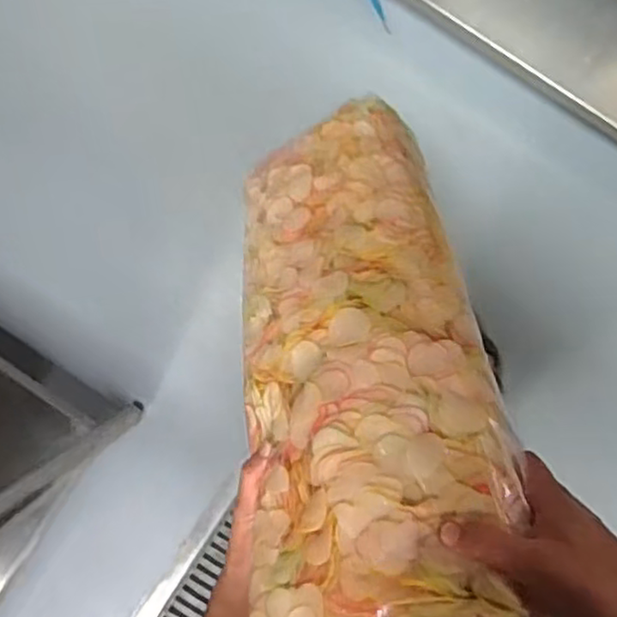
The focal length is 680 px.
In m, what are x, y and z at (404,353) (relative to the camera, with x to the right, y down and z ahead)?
(0.067, 0.032, 0.467)

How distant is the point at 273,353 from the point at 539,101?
0.816m

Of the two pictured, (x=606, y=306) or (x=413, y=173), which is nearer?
(x=413, y=173)

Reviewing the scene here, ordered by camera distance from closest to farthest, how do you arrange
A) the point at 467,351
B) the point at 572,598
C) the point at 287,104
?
the point at 572,598
the point at 467,351
the point at 287,104

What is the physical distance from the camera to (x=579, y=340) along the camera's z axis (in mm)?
1428

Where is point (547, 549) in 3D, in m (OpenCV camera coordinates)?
(0.133, 0.134, 0.376)

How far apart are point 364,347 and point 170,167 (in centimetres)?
126.2

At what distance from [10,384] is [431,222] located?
801 mm

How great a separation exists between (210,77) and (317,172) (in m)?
0.971

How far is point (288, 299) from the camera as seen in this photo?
55.4cm

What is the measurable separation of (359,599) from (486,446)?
120 millimetres

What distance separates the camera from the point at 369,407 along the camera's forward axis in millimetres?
448

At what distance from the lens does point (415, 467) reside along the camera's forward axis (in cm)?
42.5

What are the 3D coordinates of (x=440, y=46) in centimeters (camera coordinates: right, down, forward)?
(22.3, -44.0, 113.1)

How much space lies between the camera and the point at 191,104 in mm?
1558

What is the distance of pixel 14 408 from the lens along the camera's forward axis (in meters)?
1.085

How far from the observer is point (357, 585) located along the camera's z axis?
39.3cm

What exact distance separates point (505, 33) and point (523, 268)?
1.638 feet

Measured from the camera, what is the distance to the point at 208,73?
4.959 feet

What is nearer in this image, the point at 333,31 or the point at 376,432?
the point at 376,432

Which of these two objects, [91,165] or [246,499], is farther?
[91,165]

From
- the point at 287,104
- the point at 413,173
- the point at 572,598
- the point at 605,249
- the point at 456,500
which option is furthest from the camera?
the point at 287,104

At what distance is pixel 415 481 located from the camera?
0.421 metres
